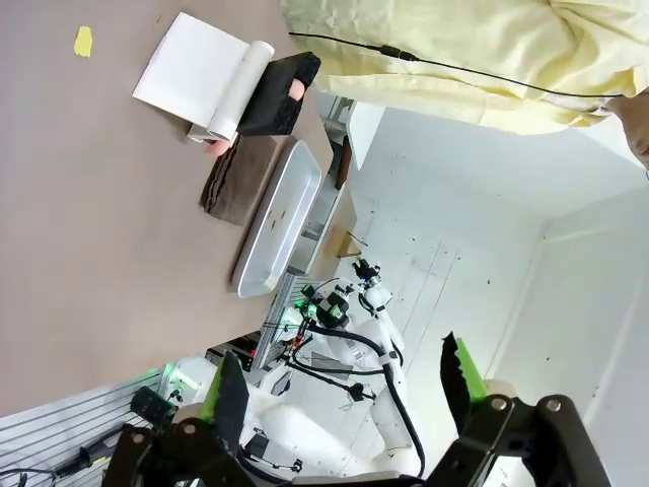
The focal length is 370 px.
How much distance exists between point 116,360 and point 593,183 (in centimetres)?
333.5

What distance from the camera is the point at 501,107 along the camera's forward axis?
0.575 m

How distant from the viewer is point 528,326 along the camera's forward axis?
3.106 metres

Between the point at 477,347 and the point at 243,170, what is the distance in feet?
11.791

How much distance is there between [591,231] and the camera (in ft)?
8.447

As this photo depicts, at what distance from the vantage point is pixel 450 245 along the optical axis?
147.65 inches

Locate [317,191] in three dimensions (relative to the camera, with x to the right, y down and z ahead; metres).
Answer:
(-0.037, -0.204, 1.036)

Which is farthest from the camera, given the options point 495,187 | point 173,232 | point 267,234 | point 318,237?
point 495,187

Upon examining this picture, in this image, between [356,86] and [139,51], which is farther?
[356,86]

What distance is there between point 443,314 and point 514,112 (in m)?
3.322

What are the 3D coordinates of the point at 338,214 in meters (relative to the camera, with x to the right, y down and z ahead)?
(0.043, -0.286, 2.177)

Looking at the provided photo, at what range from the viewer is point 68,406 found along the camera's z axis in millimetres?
530

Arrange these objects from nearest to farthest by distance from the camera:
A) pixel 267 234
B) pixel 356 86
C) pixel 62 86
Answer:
pixel 62 86 → pixel 356 86 → pixel 267 234

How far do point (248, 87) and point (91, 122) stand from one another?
0.512ft

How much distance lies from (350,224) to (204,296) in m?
2.218

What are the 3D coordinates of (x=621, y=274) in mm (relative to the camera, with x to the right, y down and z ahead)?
(1972, 82, 1946)

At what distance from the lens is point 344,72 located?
2.101 feet

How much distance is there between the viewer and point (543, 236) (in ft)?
11.836

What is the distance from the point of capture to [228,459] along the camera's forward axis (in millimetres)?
85

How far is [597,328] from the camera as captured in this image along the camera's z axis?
6.567 ft

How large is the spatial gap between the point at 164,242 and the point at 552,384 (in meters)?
2.757

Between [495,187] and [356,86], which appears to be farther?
[495,187]

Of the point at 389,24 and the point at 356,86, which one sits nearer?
the point at 389,24
